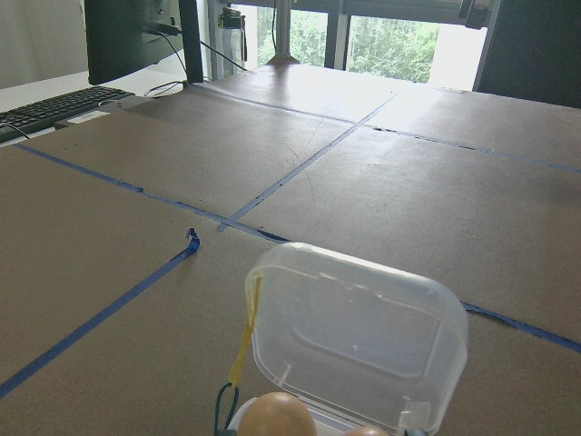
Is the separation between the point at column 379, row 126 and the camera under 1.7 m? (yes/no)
yes
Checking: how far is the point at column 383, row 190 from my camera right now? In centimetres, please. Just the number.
55.6
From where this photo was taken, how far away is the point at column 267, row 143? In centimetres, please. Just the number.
68.7
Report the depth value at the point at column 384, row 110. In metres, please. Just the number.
0.868
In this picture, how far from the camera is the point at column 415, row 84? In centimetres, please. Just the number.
108.3
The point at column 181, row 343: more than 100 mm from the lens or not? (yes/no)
yes
